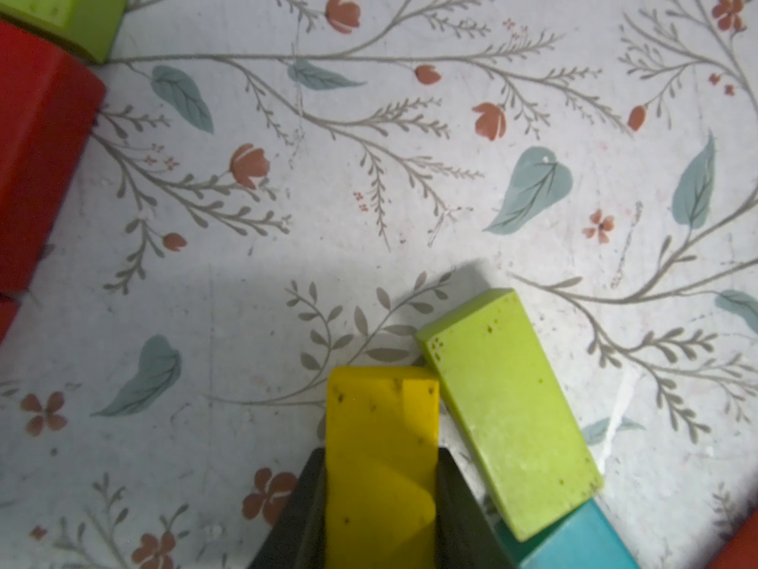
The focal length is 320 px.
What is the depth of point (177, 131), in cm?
9.4
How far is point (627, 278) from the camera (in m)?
0.11
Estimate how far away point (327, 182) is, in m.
0.10
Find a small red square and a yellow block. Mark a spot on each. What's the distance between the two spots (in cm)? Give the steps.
Small red square: at (12, 99), depth ≈ 7.6 cm
Yellow block: at (381, 401), depth ≈ 7.9 cm
Difference across the image ≈ 11.3 cm
Depth difference = 7.9 − 7.6 = 0.3 cm
Straight-line distance = √(difference across the image² + depth difference²) = √(11.3² + 0.3²) = 11.3 cm
